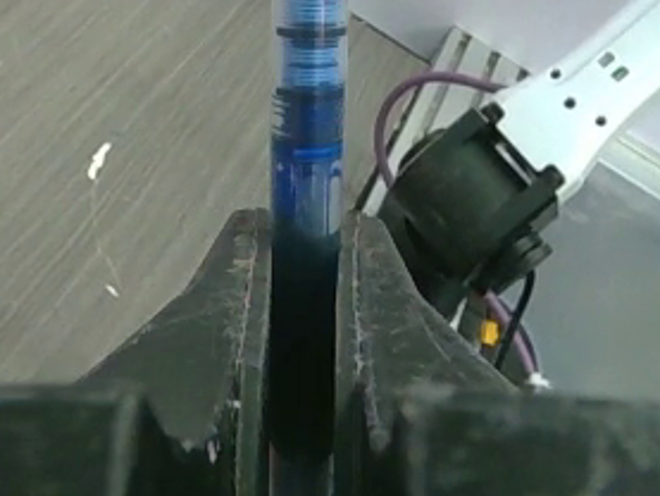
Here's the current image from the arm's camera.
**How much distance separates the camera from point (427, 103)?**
About 73.2 centimeters

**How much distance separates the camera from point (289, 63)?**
About 11.1 centimeters

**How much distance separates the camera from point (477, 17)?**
About 79.0 centimeters

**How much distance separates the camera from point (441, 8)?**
About 79.1 centimeters

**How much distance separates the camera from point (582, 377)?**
About 63.9 centimeters

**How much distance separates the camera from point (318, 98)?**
About 11.2 centimeters

